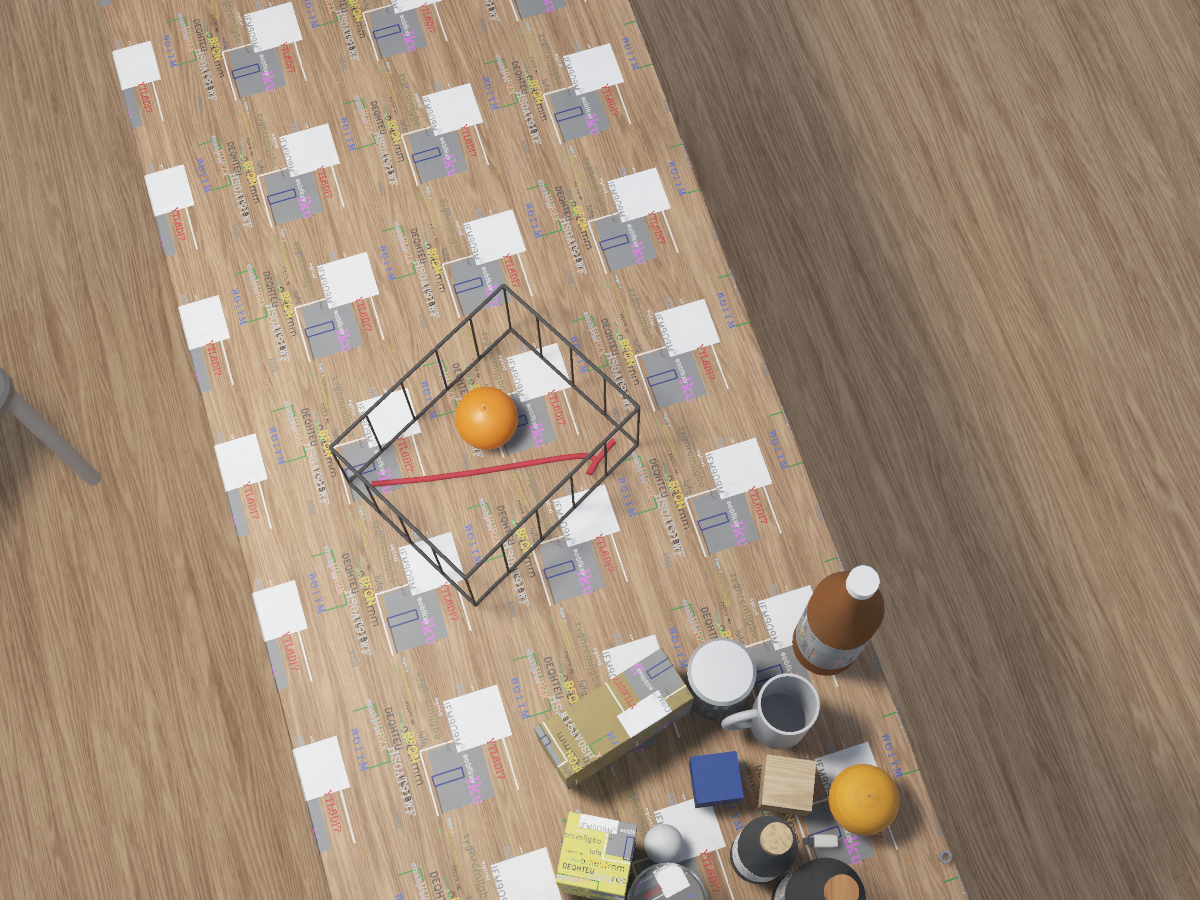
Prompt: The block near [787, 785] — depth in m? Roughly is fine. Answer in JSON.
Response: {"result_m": 1.7}

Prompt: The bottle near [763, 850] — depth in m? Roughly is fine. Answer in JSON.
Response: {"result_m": 1.6}

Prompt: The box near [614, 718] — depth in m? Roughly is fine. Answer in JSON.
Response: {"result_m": 1.7}

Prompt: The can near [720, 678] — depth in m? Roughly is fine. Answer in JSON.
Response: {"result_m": 1.7}

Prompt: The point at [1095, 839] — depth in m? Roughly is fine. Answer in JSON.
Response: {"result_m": 2.6}

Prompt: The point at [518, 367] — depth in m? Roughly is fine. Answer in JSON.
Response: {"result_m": 2.0}

